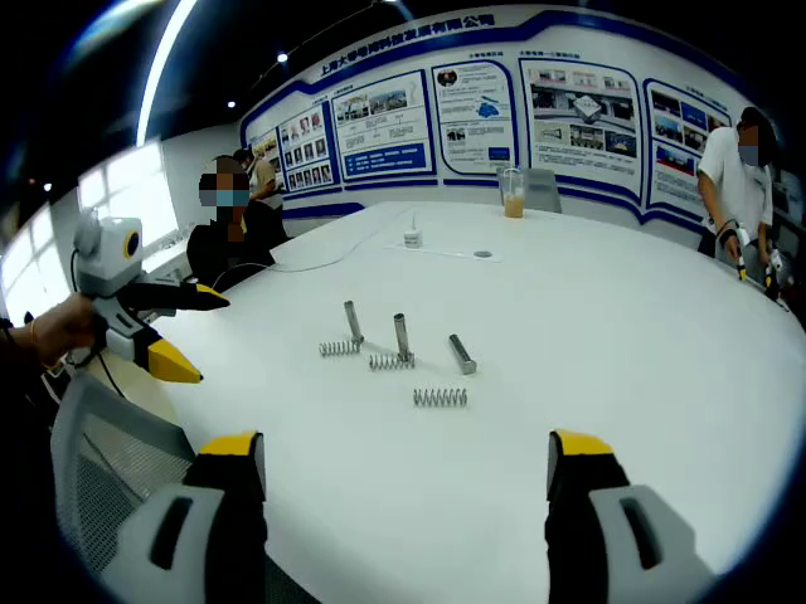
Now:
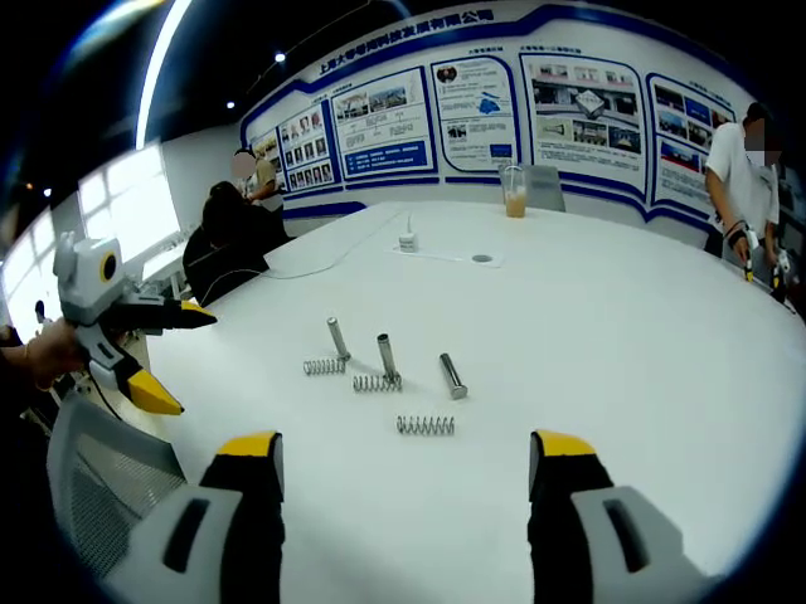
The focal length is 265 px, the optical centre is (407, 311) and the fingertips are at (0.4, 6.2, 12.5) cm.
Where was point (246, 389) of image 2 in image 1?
[260, 371]
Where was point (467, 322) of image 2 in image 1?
[473, 309]
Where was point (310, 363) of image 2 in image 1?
[325, 344]
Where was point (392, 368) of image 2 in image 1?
[406, 347]
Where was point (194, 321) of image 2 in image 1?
[208, 304]
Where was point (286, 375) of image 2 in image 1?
[302, 357]
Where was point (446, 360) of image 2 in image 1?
[455, 341]
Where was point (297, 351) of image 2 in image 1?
[312, 335]
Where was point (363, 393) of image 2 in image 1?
[378, 370]
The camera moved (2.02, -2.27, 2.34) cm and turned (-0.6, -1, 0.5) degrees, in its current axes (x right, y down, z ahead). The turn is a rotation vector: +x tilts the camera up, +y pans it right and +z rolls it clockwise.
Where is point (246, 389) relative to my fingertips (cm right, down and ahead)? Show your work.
Match in image 1: (260, 371)
Lens distortion: too large to triangulate
Estimated depth ≈ 28.5 cm
Right of the camera ≈ -20.8 cm
Down from the camera ≈ 10.1 cm
Offset = (right, down, depth) − fingertips = (-20.8, 10.1, 28.5) − (0.4, 6.2, 12.5) = (-21.2, 3.9, 16.0) cm
Is that point where the fingertips would close? no
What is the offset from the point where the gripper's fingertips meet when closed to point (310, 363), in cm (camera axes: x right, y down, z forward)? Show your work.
Match in image 1: (325, 344)
Lens distortion: too large to triangulate
Estimated depth ≈ 30.9 cm
Right of the camera ≈ -12.0 cm
Down from the camera ≈ 6.4 cm
Offset = (right, down, depth) − fingertips = (-12.0, 6.4, 30.9) − (0.4, 6.2, 12.5) = (-12.4, 0.2, 18.4) cm
Is that point where the fingertips would close? no
